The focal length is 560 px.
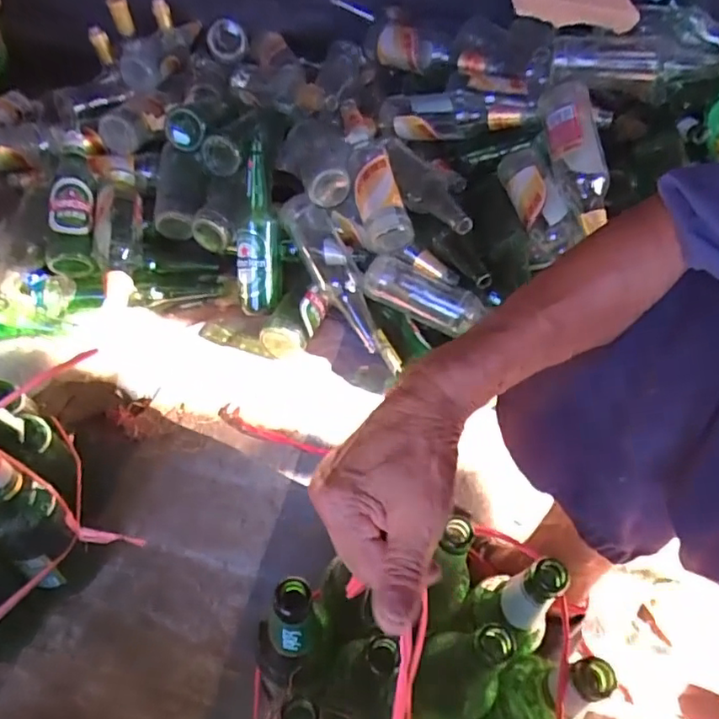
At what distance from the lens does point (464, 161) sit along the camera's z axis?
90.3cm

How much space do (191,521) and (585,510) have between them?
46.3cm

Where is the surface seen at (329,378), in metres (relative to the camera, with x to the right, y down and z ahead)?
(-0.045, 0.028, 0.845)

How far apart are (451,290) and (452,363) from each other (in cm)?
51.6

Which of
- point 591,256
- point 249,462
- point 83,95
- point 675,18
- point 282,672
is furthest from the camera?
point 83,95

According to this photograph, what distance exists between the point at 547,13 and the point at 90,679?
1030mm

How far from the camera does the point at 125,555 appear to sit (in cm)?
65.1

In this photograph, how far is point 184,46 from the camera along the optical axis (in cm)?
108.9

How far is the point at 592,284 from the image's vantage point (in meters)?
0.327

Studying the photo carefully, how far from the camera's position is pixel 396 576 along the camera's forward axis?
27.4 centimetres

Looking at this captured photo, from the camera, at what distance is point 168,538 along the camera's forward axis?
26.62 inches

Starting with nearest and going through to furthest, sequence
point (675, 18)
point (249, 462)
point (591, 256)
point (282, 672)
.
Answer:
1. point (591, 256)
2. point (282, 672)
3. point (249, 462)
4. point (675, 18)

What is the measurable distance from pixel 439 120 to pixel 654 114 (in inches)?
13.25

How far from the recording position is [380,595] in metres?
0.270

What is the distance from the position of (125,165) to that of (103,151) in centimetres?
5.3

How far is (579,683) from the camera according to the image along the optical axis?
0.386 meters

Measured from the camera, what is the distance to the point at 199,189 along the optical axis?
3.156 ft

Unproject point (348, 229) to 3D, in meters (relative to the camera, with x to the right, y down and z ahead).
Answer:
(-0.018, -0.206, 0.890)

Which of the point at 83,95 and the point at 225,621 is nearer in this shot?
the point at 225,621

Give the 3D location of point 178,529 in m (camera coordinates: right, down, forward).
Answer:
(-0.220, 0.207, 0.682)

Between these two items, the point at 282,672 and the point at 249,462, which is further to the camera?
the point at 249,462

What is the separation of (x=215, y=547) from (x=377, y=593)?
0.453m

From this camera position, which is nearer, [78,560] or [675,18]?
[78,560]
